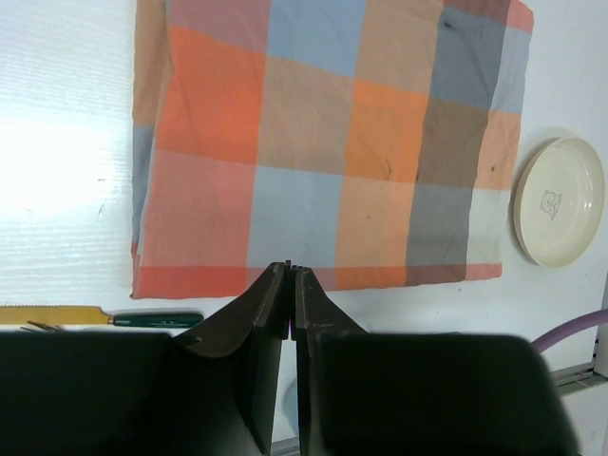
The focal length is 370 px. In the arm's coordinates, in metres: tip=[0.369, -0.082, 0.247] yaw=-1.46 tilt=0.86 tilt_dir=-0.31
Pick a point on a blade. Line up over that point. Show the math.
Blade: pixel (58, 315)
Going straight down, the gripper lands at: (288, 273)
Error right in the image ≈ -0.119 m
Error up in the image ≈ -0.077 m
Image right, in the arm's axes = (cos(yaw), sin(yaw)) = (cos(-1.46), sin(-1.46)) = (0.111, -0.994)
Image up, in the arm's axes = (-sin(yaw), cos(yaw)) = (0.994, 0.111)
Move = error right × image right + error up × image up = -0.119 × (0.111, -0.994) + (-0.077) × (0.994, 0.111) = (-0.090, 0.110) m
Goal = tip + move = (0.369, -0.082) + (-0.090, 0.110) = (0.279, 0.028) m
Length of the move = √((-0.090)² + 0.110²) = 0.142 m
Lined up before moving (within 0.02 m)? 0.142 ≥ 0.02, so no
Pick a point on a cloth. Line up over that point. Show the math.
Cloth: pixel (336, 137)
Going straight down, the gripper lands at: (288, 273)
Error right in the image ≈ 0.147 m
Error up in the image ≈ 0.087 m
Image right, in the arm's axes = (cos(yaw), sin(yaw)) = (cos(-1.46), sin(-1.46)) = (0.111, -0.994)
Image up, in the arm's axes = (-sin(yaw), cos(yaw)) = (0.994, 0.111)
Move = error right × image right + error up × image up = 0.147 × (0.111, -0.994) + 0.087 × (0.994, 0.111) = (0.103, -0.136) m
Goal = tip + move = (0.369, -0.082) + (0.103, -0.136) = (0.472, -0.218) m
Length of the move = √(0.103² + (-0.136)²) = 0.171 m
Lined up before moving (within 0.02 m)? 0.171 ≥ 0.02, so no
